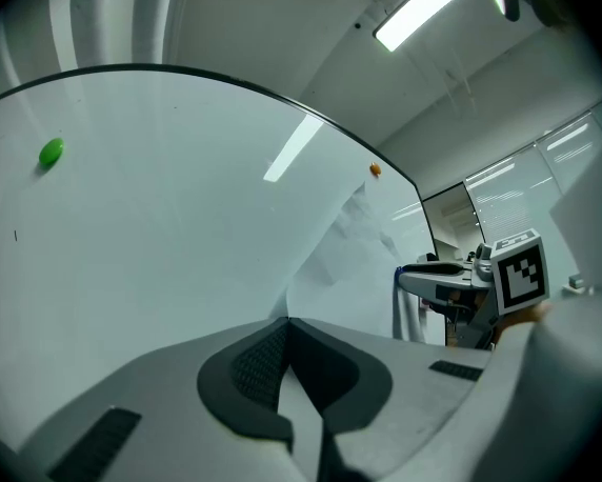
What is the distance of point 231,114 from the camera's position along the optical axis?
5.81 inches

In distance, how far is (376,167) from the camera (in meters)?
0.294

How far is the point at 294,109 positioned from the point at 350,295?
11.31 inches

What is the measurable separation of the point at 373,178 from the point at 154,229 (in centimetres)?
33.6

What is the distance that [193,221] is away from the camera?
0.336ft

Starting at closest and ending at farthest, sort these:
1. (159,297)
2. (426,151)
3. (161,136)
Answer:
(159,297)
(161,136)
(426,151)

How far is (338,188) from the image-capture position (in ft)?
0.686

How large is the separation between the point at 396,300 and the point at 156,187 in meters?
0.314

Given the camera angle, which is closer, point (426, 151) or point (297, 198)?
point (297, 198)

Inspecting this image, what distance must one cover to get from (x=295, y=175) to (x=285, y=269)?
107 mm

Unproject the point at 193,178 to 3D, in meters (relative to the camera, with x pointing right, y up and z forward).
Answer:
(-0.088, 0.052, 0.109)

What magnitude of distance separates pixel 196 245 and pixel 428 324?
439 mm

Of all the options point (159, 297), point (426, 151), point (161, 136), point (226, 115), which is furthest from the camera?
point (426, 151)

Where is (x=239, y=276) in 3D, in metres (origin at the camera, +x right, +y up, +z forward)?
(-0.046, -0.026, 0.111)

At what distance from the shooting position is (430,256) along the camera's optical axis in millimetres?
289

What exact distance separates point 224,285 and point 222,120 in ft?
0.571

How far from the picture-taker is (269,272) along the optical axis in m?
0.125

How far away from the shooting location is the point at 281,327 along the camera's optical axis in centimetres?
9.3

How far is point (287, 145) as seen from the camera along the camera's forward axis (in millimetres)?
181

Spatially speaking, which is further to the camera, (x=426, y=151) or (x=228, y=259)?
(x=426, y=151)

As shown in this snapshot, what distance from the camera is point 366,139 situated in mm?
2175

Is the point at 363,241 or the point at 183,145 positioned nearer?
the point at 183,145

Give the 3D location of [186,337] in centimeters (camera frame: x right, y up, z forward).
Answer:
(-7.4, -6.4, 8.0)
